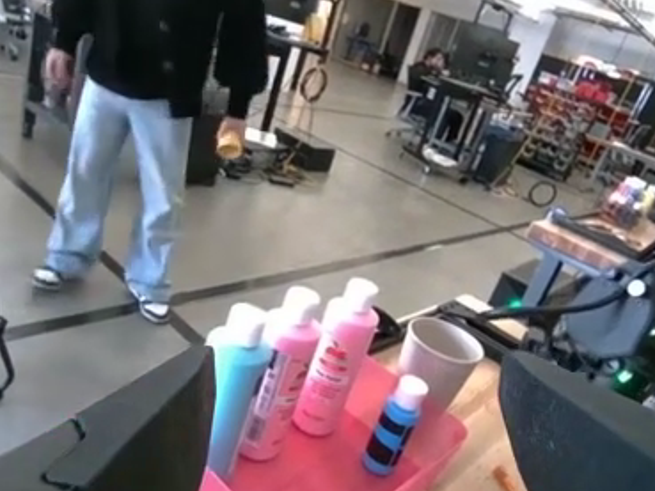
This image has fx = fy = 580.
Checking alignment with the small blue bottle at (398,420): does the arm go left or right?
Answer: Right for the small blue bottle at (398,420).
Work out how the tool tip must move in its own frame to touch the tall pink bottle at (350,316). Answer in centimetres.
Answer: Move 2.9 centimetres to the right, 14.9 centimetres down and 38.3 centimetres forward.
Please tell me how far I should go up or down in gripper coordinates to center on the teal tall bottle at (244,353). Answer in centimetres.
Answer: The TCP, moving up or down in the tool frame to center on the teal tall bottle at (244,353), needs to go 13.3 centimetres down.
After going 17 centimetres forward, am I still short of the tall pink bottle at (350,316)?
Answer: Yes
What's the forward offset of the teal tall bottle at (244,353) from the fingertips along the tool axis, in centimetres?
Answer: Looks like 27.7 centimetres.
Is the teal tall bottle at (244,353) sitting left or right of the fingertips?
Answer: Looks like left.
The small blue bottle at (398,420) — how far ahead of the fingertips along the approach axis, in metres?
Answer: Close to 0.353 metres.
